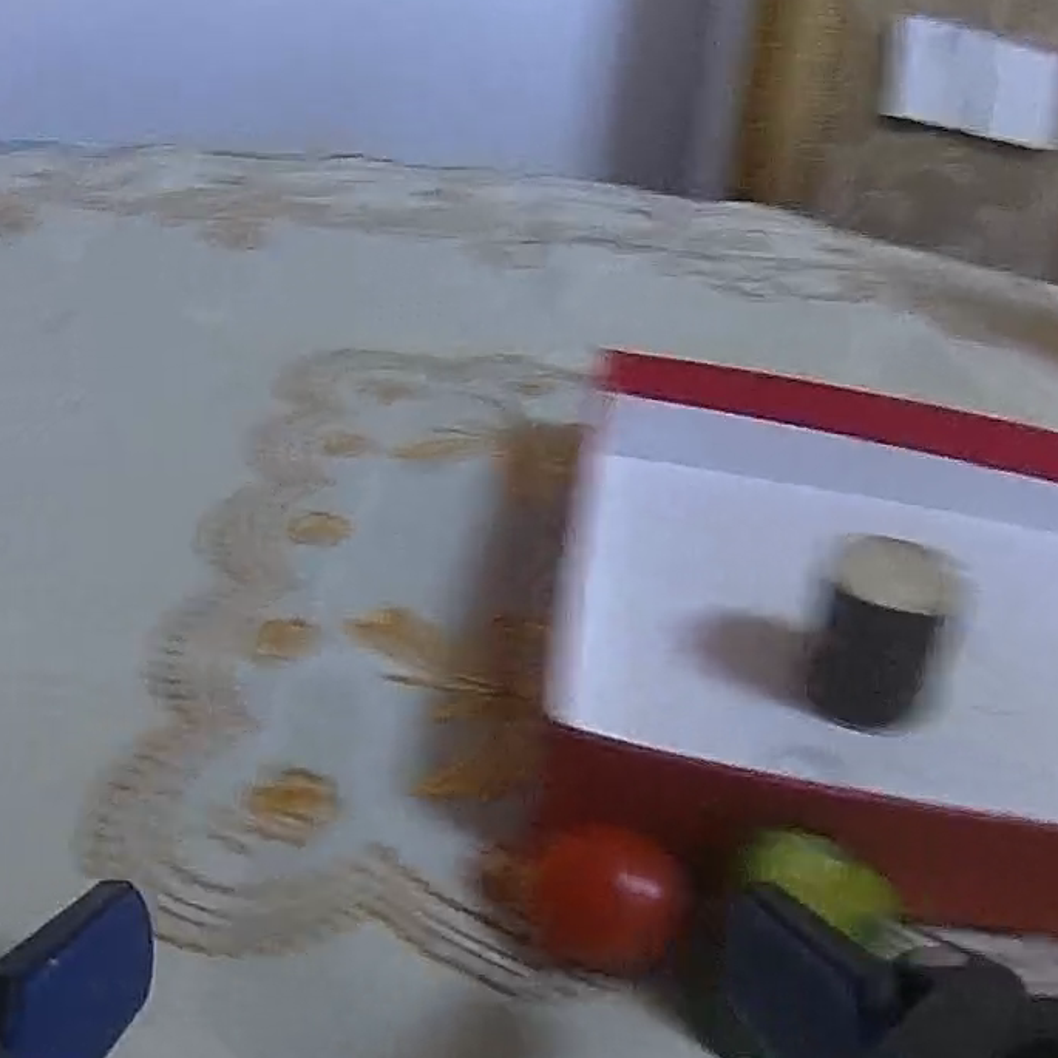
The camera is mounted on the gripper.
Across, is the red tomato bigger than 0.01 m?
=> Yes.
